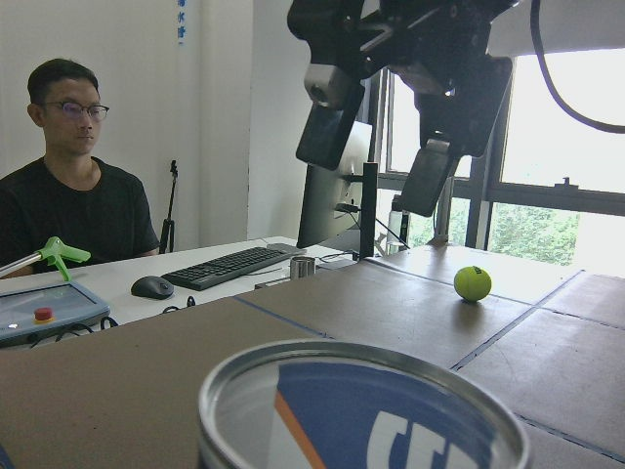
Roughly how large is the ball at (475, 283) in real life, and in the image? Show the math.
Actual span: about 6.3 cm
Endpoints: (454, 283), (490, 283)
Span in pixels = 490 - 454 = 36 px
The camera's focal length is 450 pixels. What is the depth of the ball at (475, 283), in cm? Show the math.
Distance = focal length * actual span / span in pixels = 450 * 6.3 / 36 = 78.8 cm
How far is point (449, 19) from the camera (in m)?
0.26
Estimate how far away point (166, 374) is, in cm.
53.1
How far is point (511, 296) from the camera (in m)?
0.89
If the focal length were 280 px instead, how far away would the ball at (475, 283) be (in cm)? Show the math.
Distance = focal length * actual span / span in pixels = 280 * 6.3 / 36 = 49.0 cm
